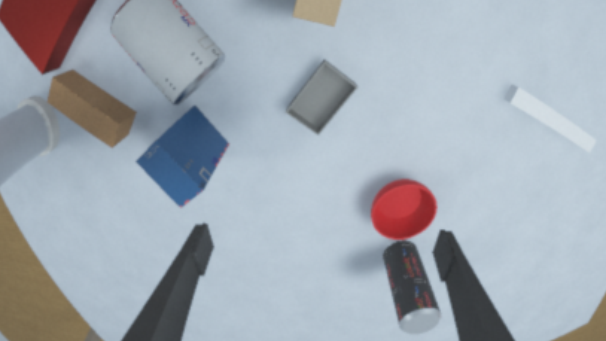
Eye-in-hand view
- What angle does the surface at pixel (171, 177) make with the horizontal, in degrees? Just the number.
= 0
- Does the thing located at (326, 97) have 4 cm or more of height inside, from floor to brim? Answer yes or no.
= No
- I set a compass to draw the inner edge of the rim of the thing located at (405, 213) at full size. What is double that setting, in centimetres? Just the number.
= 8
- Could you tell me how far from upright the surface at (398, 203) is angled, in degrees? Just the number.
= 90
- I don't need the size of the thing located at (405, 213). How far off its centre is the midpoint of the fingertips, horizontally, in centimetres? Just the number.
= 17
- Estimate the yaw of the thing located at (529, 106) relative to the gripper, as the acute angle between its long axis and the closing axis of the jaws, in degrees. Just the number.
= 20
